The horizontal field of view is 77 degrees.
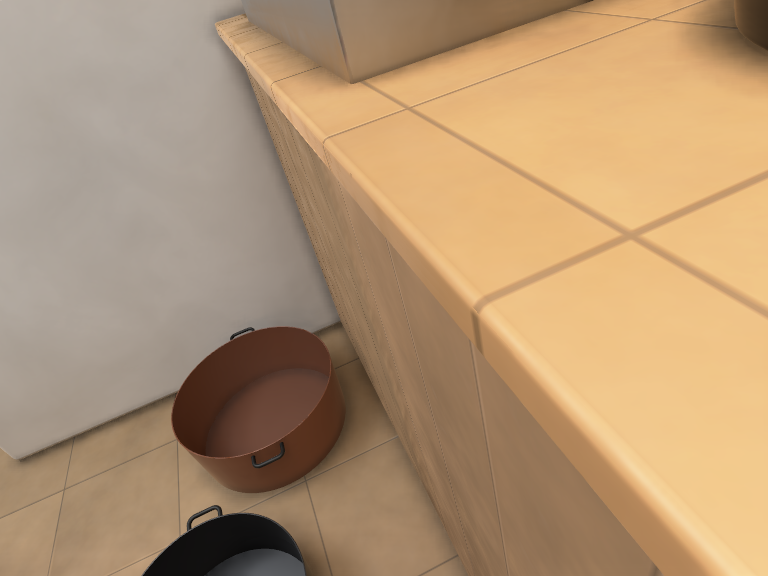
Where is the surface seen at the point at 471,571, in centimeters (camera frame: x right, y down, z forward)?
(16.0, 51.9, 88.8)

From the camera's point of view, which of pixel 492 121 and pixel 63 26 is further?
pixel 63 26

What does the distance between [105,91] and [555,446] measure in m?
1.227

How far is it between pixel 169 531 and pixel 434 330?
3.794 ft

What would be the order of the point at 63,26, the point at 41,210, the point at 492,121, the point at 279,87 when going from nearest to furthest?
1. the point at 492,121
2. the point at 279,87
3. the point at 63,26
4. the point at 41,210

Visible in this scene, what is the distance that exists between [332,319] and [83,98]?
92.6 centimetres

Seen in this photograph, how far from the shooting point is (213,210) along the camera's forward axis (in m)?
1.320

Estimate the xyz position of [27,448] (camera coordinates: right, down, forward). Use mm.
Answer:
(-1099, 495, 1497)

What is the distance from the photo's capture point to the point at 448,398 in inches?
17.61

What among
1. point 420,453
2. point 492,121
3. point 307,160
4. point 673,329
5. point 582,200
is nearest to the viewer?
point 673,329

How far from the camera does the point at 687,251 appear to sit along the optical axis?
0.175 metres

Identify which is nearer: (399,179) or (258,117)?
(399,179)

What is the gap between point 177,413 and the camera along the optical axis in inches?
51.23

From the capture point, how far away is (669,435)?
12.4 centimetres

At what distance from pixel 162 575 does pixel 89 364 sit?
26.92 inches

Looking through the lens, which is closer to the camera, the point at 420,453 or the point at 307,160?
the point at 307,160

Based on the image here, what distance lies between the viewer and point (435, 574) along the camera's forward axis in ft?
3.282

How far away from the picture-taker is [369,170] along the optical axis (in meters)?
0.290

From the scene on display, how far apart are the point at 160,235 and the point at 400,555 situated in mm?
993

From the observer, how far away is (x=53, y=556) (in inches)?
48.46

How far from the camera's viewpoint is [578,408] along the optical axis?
137mm

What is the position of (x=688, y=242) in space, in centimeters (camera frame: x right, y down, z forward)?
(11.2, -1.7, 17.8)

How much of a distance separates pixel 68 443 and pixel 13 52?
1133mm
